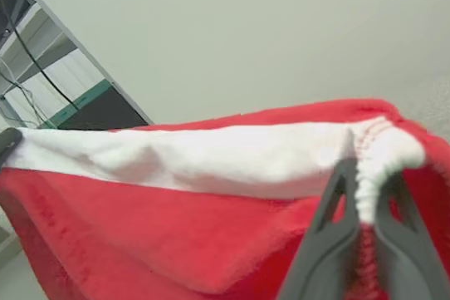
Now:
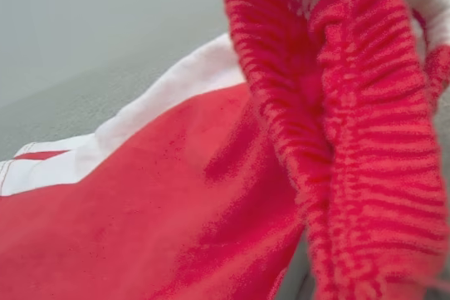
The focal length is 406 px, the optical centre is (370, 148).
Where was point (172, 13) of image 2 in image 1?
[342, 83]
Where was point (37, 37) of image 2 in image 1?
[234, 102]
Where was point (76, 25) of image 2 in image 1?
[265, 93]
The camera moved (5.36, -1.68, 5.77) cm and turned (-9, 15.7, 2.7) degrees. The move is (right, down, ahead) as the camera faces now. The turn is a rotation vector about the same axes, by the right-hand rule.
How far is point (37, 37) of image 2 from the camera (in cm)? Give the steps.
In image 1: (234, 102)
Lens distortion: too large to triangulate
Depth ≈ 72.5 cm
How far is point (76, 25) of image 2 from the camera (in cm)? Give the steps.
In image 1: (265, 93)
Lens distortion: too large to triangulate
Depth ≈ 69.6 cm
